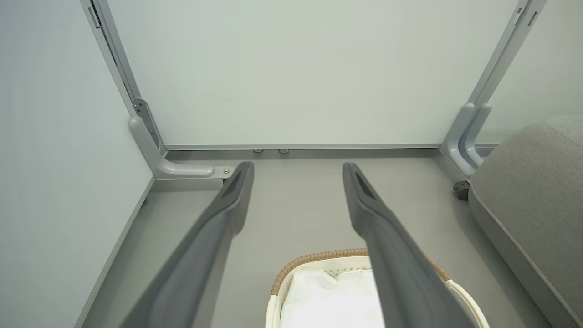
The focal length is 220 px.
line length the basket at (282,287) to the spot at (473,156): 75.7 centimetres
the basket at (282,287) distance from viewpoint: 34.7 centimetres
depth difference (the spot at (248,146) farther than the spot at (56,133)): 40.2 centimetres
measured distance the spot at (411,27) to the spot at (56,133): 72.4 centimetres
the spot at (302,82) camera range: 59.2 centimetres
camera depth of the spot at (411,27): 52.5 centimetres
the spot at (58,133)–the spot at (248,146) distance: 44.8 centimetres
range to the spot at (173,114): 61.8 centimetres
